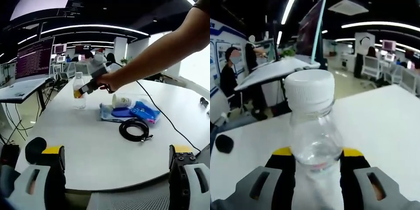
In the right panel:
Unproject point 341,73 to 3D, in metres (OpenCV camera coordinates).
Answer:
(1.065, -1.266, 3.446)

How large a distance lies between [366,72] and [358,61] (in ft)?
2.473

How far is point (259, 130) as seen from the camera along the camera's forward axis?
24.3cm

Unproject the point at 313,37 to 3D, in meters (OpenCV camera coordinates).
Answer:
(-0.005, -0.187, 0.207)

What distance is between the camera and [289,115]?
0.984ft

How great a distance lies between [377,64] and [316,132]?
239.1 centimetres

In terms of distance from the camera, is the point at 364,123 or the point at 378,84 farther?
the point at 378,84

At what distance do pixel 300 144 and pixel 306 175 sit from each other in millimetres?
128

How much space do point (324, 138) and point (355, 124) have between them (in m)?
0.214

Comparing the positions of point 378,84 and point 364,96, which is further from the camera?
point 378,84

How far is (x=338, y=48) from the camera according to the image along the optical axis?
4000 mm

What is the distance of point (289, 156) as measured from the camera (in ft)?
0.255

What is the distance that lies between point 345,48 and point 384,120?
4769mm

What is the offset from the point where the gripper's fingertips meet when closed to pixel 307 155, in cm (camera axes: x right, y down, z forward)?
(-2.0, -1.7, -5.8)

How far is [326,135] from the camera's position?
68 millimetres

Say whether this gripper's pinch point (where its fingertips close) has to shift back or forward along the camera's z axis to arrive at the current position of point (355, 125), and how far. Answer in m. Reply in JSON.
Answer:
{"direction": "forward", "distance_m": 0.120}

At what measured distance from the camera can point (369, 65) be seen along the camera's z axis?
1.872 meters

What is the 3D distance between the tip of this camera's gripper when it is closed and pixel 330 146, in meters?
0.060

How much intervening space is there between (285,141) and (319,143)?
17.7 cm

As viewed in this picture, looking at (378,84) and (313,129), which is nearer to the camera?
(313,129)

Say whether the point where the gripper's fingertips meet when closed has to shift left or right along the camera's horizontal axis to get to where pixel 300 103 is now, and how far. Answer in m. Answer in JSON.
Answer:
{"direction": "left", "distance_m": 0.022}

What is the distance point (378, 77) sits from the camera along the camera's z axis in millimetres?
1859

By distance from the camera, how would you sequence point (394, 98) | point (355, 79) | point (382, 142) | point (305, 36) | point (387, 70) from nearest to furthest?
point (382, 142)
point (305, 36)
point (394, 98)
point (387, 70)
point (355, 79)

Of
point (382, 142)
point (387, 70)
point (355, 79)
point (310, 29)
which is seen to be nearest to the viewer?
point (382, 142)

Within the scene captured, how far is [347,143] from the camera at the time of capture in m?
0.200

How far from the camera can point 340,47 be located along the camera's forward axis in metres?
3.942

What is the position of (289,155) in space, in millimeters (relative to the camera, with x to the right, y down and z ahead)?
(-26, 50, 80)
